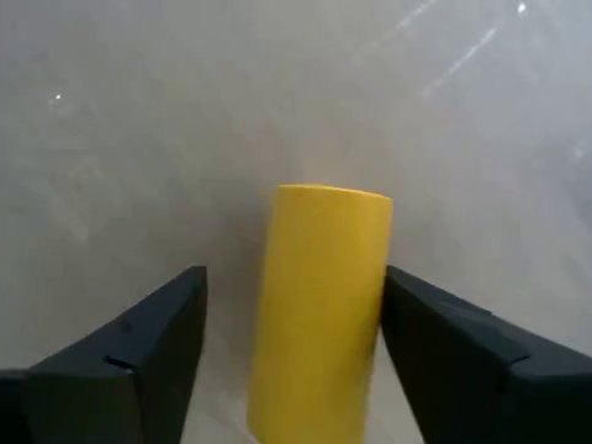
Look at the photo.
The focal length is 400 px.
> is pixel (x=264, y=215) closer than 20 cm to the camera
Yes
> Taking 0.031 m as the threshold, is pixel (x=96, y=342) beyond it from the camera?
Yes
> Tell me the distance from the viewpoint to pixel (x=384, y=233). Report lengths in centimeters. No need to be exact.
10 cm
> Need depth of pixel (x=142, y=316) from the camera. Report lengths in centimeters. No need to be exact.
7 cm
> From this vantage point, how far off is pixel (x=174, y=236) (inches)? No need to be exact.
4 in
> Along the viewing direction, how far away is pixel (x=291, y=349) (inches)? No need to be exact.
4 in
